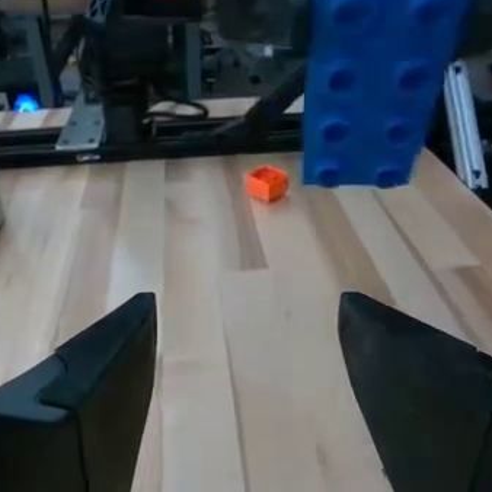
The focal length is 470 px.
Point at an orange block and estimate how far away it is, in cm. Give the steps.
Pixel: (265, 184)
Endpoints: (246, 184), (288, 184)
Size in the image = 288 - 246 = 42 px
Physical size ≈ 4.3 cm
Distance from the camera = focal length · physical size / size in the image = 470 · 4.3 / 42 = 48.1 cm
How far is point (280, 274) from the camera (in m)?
0.39
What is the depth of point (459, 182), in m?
0.50
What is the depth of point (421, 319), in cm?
34.4
